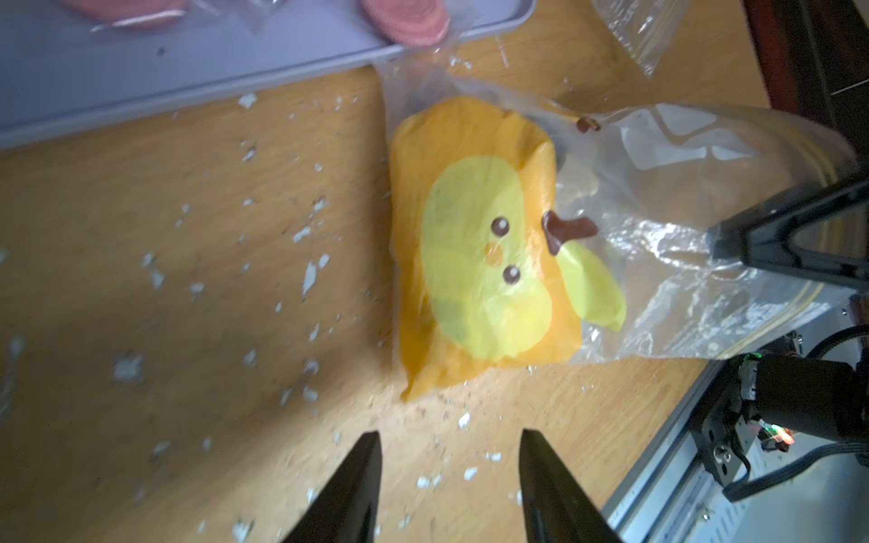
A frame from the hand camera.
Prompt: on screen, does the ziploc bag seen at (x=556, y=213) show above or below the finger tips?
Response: Above.

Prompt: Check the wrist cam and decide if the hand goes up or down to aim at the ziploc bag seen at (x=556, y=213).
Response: Up.

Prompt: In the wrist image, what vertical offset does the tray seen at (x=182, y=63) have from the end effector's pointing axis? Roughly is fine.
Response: Up 10 centimetres.

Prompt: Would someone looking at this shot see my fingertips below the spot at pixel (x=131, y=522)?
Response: Nope.

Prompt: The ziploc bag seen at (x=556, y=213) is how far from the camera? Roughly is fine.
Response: Roughly 13 centimetres.

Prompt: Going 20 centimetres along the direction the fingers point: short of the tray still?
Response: Nope.

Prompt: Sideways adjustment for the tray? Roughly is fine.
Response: Left 11 centimetres.

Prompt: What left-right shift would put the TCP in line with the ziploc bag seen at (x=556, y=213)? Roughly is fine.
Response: Right 5 centimetres.

